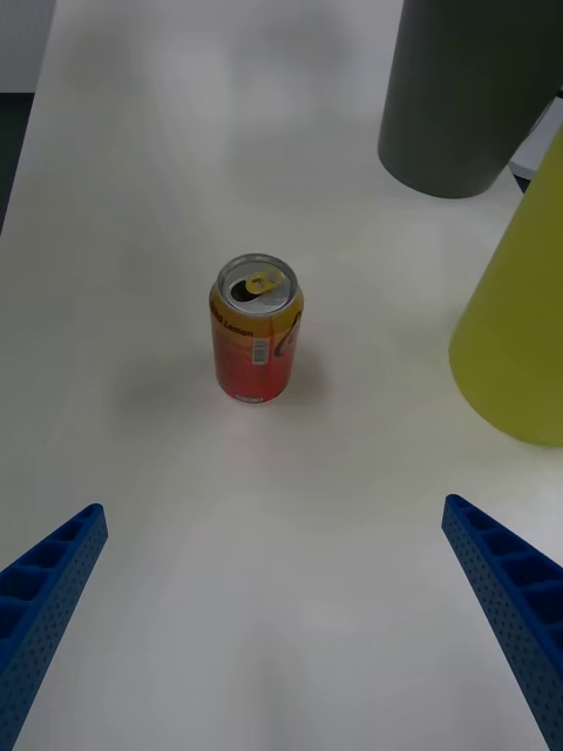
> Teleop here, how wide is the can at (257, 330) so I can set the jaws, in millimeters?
Probably around 60 millimeters.
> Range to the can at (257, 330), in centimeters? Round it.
It's roughly 30 centimeters from the lens.
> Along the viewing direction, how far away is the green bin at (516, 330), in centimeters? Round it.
I'd estimate 33 centimeters.
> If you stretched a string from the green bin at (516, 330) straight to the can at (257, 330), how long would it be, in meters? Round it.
Around 0.19 meters, point to point.
